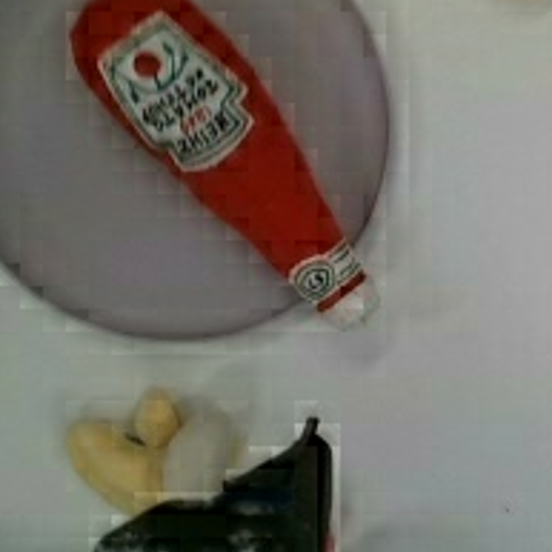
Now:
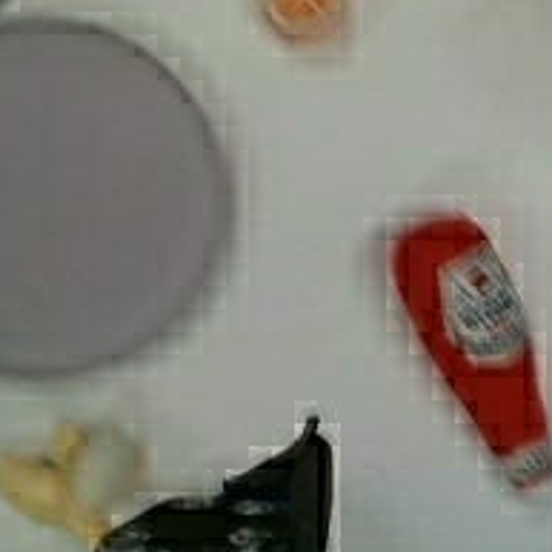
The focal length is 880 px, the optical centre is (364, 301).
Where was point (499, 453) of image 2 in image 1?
hidden
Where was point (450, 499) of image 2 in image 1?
out of view
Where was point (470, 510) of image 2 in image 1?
out of view
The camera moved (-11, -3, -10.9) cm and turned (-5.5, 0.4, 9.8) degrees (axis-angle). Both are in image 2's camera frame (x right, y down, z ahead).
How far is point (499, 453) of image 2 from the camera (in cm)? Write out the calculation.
Match in image 1: hidden, so can't triangulate
Depth by eye ≈ 57.9 cm
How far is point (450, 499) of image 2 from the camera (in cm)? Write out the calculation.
Match in image 1: out of view, so can't triangulate
Depth by eye ≈ 59.5 cm
